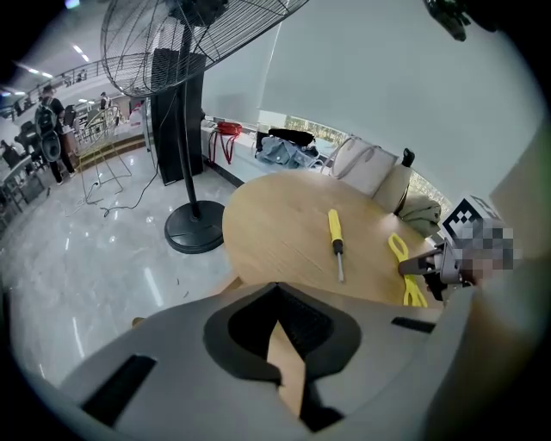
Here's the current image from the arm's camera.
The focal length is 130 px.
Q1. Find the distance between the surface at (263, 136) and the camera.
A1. approx. 0.701 metres

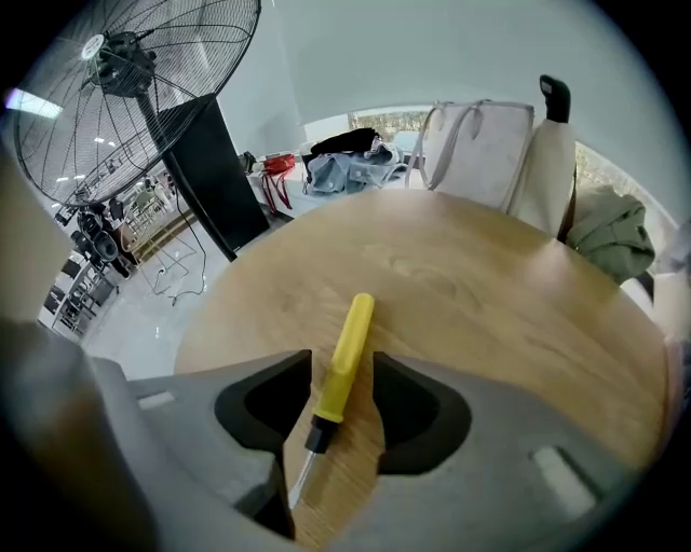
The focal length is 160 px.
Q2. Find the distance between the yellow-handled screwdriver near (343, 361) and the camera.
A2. approx. 0.095 metres

